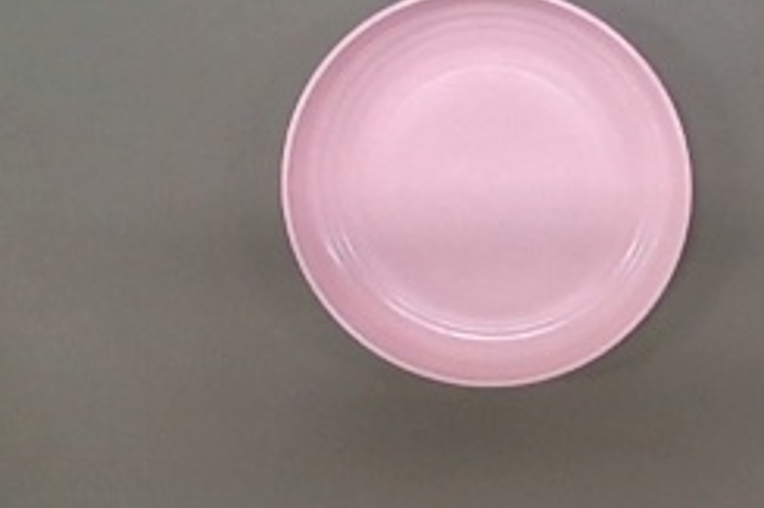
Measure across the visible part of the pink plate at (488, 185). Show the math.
Real size ≈ 19.9 cm
Edges: (282, 185), (690, 185)
Size in the image = 690 - 282 = 408 px
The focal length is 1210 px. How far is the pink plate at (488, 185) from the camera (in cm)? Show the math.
Depth = focal length * real size / size in the image = 1210 * 19.9 / 408 = 59.0 cm
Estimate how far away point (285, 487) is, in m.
0.649
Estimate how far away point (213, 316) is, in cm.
62.9
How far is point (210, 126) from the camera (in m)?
0.607
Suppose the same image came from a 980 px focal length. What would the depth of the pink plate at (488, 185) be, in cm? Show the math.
Depth = focal length * real size / size in the image = 980 * 19.9 / 408 = 47.8 cm
